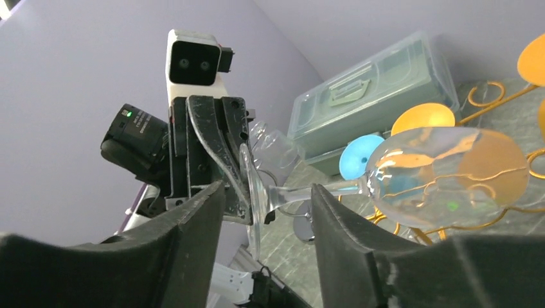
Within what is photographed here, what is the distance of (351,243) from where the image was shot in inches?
2.75

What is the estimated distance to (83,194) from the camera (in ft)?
2.417

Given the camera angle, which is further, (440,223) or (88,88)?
(88,88)

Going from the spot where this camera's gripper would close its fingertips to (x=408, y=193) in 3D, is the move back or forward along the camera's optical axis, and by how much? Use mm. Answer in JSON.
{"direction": "forward", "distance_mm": 21}

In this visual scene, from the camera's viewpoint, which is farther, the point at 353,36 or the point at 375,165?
the point at 353,36

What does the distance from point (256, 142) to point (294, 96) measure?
0.465 metres

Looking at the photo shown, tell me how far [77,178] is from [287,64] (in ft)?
2.480

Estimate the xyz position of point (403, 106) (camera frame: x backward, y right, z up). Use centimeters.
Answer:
(-62.5, 28.3, 10.5)

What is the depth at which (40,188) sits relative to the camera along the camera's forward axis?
68.7cm

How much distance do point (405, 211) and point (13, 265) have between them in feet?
0.598

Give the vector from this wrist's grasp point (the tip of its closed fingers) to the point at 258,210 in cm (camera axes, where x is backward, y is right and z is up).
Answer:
(-2.3, -0.6, -1.7)

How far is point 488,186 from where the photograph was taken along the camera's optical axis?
162 mm

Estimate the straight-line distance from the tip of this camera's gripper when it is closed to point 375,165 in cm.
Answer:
7.9

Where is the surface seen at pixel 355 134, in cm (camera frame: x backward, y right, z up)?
(-71.5, 19.9, 4.7)

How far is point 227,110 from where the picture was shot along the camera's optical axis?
0.787 feet

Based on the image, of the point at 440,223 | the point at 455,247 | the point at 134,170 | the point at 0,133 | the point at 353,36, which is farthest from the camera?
the point at 353,36

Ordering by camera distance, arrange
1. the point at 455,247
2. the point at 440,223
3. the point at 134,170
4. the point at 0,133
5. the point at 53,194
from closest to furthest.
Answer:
the point at 455,247 → the point at 440,223 → the point at 134,170 → the point at 0,133 → the point at 53,194

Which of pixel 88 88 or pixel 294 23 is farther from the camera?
pixel 294 23

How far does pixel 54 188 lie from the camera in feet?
2.306

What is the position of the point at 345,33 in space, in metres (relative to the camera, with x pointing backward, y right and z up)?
(-0.847, 0.207, 0.364)

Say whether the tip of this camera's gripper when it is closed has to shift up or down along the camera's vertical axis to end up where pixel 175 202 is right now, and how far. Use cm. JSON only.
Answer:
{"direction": "down", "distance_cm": 2.3}

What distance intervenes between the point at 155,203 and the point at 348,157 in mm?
266

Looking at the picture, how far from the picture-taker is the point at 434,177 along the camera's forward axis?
0.545ft

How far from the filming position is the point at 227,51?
25.1cm

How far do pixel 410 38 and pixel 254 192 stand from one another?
2.186 feet

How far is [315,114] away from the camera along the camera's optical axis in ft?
2.527
